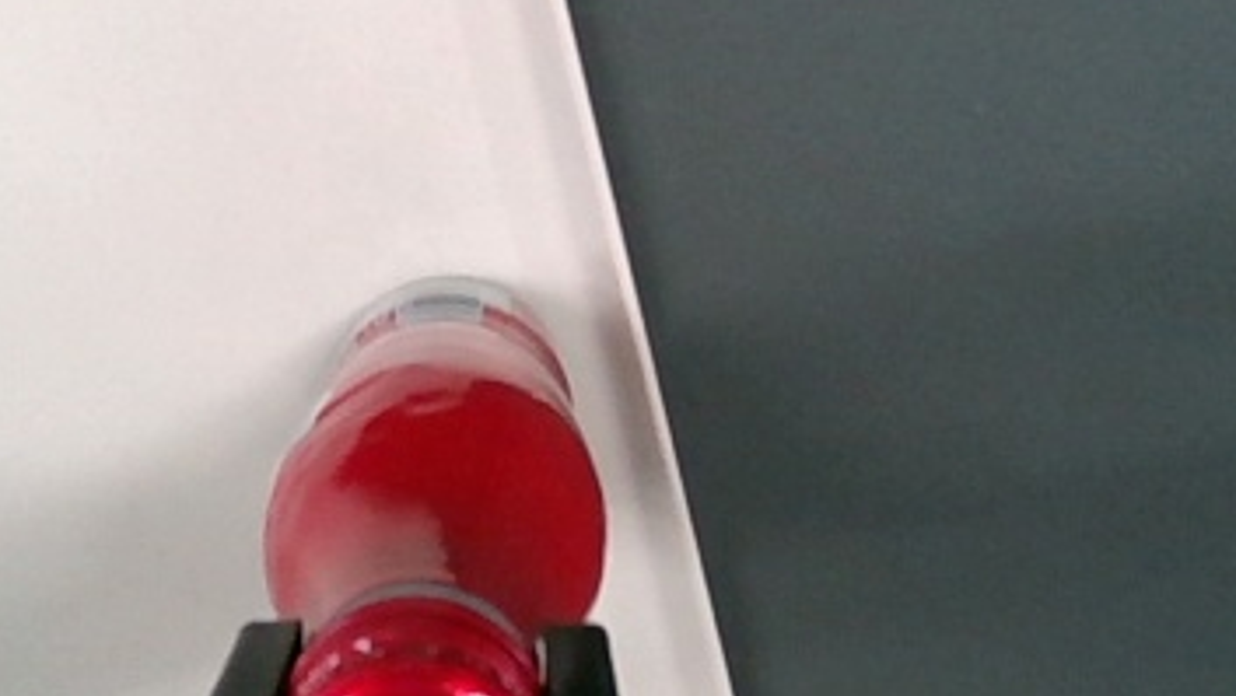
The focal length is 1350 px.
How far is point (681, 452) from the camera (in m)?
0.316
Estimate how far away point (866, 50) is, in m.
0.304
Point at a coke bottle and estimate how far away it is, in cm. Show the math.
Location: (432, 515)
Edge pixels: (274, 601), (589, 601)
Size in the image = 589 − 274 = 315 px
Physical size ≈ 4.1 cm
Distance from the camera = focal length × physical size / size in the image = 1350 × 4.1 / 315 = 17.6 cm
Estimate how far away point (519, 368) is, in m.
0.220
